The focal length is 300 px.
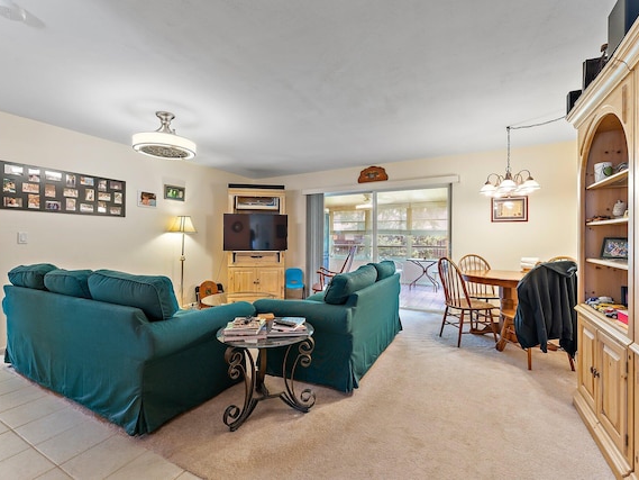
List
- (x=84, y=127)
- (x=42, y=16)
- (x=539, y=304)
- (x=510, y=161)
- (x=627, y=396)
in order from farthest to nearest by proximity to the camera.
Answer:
(x=510, y=161)
(x=84, y=127)
(x=539, y=304)
(x=42, y=16)
(x=627, y=396)

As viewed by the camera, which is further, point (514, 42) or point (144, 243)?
point (144, 243)

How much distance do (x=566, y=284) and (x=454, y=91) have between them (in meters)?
1.86

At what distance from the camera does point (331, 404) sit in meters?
2.04

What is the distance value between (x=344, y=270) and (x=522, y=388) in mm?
3347

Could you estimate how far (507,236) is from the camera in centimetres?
403

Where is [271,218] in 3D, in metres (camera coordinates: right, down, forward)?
(-0.83, -0.37, 5.17)

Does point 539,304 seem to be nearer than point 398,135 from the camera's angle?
Yes

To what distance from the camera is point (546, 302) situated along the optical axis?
2.44 meters

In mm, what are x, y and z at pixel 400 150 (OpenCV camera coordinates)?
(1125, -1247, 4116)

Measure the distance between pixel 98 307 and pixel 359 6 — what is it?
90.9 inches

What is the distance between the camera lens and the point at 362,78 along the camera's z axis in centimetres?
229

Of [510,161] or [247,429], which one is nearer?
[247,429]

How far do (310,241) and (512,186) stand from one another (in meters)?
3.35

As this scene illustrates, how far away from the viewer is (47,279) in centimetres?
224

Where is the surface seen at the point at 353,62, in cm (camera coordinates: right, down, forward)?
(24, -125, 209)

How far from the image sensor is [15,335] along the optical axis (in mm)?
2535

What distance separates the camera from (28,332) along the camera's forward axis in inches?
93.4

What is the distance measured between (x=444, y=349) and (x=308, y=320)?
1.71m

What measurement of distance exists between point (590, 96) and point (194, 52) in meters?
2.41

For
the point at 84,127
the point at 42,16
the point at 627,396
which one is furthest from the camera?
the point at 84,127

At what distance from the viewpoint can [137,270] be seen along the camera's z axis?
4112 mm

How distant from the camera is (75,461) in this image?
1.54 m
